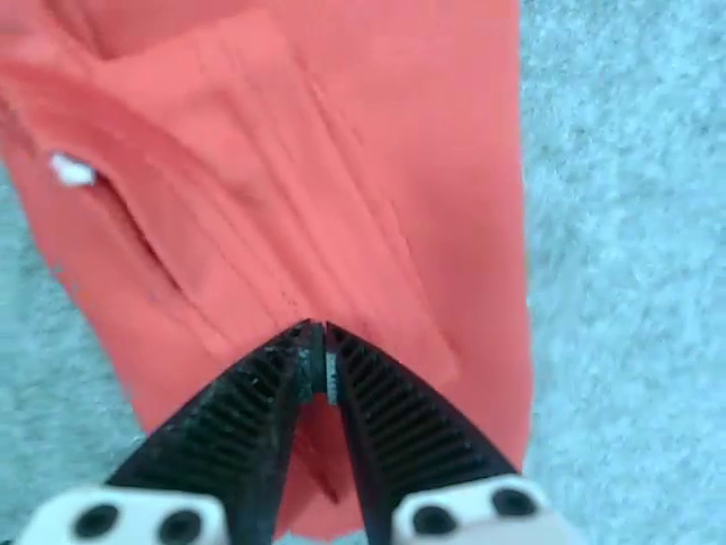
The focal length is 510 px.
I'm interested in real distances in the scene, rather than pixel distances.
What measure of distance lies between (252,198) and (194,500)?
0.071m

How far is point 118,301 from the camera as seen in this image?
0.395 ft

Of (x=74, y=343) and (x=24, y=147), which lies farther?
(x=74, y=343)

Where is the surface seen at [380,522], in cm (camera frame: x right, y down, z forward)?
(0.4, 4.1, 8.2)

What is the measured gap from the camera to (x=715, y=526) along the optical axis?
27.2 cm

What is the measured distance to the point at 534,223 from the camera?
0.164 meters

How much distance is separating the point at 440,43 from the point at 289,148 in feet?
0.153

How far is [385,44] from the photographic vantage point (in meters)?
0.128

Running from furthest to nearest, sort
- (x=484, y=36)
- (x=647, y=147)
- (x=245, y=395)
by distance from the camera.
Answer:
(x=647, y=147) > (x=484, y=36) > (x=245, y=395)

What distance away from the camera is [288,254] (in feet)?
0.435

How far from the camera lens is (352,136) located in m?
0.133

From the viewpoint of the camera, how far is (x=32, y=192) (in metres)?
0.108

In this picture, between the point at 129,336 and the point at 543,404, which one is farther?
the point at 543,404

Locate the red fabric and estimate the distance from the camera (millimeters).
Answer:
[339,147], 131 millimeters

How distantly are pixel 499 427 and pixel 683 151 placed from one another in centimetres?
10.7

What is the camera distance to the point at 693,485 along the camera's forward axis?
0.251 m

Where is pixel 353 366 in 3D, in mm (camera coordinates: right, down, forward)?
(-1, 23, 119)

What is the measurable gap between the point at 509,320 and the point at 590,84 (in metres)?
0.072
